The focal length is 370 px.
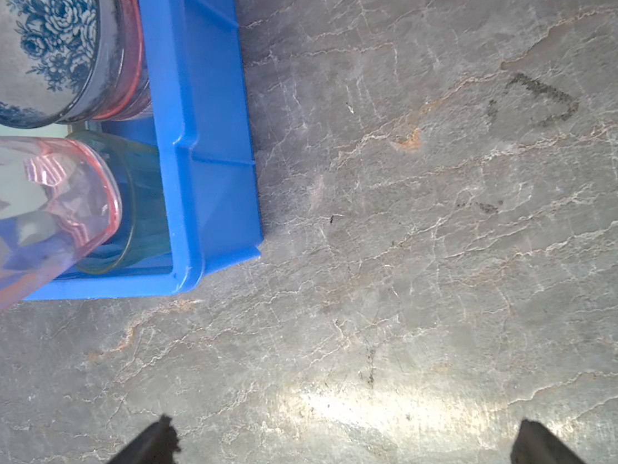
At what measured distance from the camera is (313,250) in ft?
0.945

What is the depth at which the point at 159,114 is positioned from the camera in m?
0.213

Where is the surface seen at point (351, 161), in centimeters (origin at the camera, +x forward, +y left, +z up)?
(26.8, -3.2, 4.8)

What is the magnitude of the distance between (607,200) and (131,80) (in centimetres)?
28.7

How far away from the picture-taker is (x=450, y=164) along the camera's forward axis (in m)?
0.238

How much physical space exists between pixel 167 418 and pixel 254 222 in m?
0.213

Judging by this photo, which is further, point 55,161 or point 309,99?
point 309,99

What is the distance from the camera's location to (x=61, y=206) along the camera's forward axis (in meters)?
0.197

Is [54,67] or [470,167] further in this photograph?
[54,67]

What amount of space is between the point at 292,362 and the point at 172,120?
0.192 meters

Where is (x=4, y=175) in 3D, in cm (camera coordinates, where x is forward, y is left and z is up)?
(18.0, 13.4, 2.4)

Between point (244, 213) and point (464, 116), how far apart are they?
165mm

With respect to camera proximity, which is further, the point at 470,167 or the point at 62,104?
the point at 62,104

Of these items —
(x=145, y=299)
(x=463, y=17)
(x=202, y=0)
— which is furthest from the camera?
(x=145, y=299)

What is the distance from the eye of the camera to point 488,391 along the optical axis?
0.240 meters

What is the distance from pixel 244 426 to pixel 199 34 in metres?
0.290

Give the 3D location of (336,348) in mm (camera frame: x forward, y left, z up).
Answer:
(287, -23, -83)

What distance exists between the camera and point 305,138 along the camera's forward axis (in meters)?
0.283

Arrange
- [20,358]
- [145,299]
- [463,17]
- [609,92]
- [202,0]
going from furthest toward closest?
[20,358] → [145,299] → [202,0] → [463,17] → [609,92]

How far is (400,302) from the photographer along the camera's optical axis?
0.857ft

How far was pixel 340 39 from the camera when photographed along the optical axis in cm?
26.4

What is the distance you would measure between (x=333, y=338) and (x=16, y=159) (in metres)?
0.214

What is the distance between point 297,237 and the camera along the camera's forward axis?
293 millimetres
